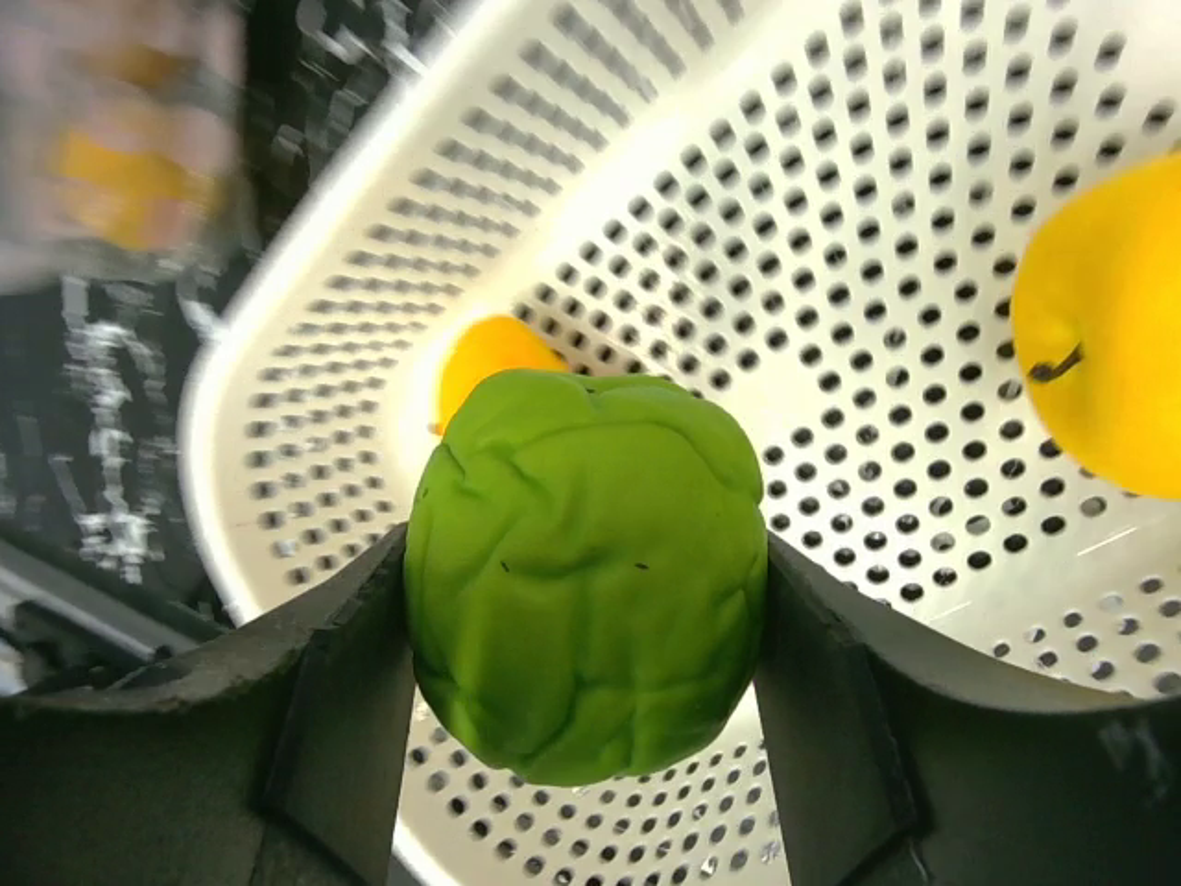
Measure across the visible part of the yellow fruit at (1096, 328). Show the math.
Physical span ≈ 6.9 cm
Edges: (1096, 187), (1096, 475)
Span in pixels = 475 - 187 = 288 px
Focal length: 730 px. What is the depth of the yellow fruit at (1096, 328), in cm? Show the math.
Distance from the camera = focal length · physical span / span in pixels = 730 · 6.9 / 288 = 17.5 cm
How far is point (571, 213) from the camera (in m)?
0.255
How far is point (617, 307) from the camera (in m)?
0.261
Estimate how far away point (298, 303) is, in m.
0.227
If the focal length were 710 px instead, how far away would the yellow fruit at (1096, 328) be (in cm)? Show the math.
Distance from the camera = focal length · physical span / span in pixels = 710 · 6.9 / 288 = 17.0 cm
